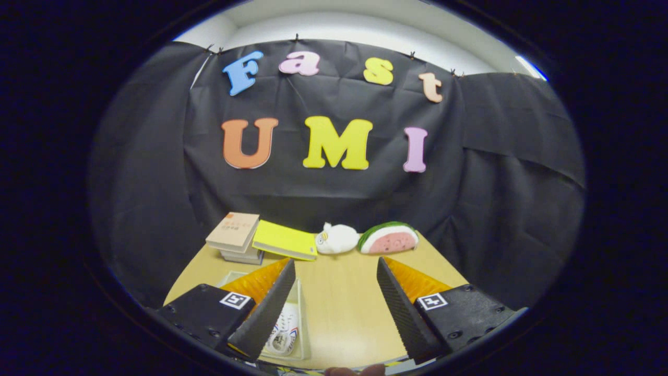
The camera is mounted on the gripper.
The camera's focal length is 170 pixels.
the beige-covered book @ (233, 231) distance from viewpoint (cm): 53.5
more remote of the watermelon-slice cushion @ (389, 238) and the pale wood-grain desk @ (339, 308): watermelon-slice cushion
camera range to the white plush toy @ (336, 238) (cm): 66.2
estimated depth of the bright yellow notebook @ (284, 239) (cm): 60.9
